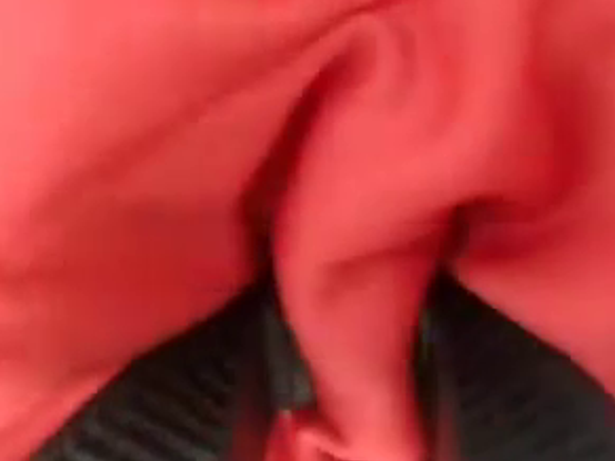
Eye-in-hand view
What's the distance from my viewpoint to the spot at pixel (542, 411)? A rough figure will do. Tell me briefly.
Close to 99 mm.
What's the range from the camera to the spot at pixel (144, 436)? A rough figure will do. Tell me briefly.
Somewhere near 100 mm.
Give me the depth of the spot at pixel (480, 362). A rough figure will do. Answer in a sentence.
It's 109 mm away.
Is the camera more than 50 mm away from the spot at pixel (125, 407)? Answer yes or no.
yes
